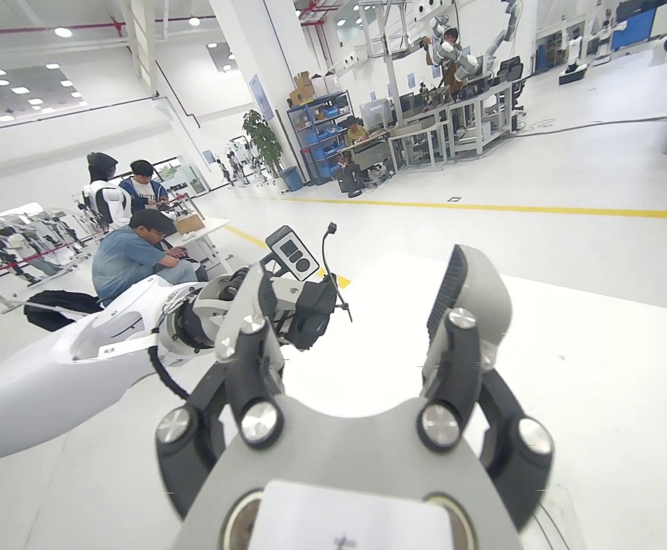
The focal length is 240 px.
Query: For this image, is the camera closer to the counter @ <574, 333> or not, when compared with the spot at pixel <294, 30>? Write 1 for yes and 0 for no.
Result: 1
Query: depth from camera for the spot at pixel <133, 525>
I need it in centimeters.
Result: 114.8 cm.
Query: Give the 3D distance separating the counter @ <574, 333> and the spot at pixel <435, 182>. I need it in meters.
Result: 3.211 m.
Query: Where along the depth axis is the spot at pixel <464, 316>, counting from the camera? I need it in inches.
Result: 3.0 in.
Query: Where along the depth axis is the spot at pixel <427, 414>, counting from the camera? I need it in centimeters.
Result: 5.9 cm.
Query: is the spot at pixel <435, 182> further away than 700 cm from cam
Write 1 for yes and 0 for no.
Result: 0
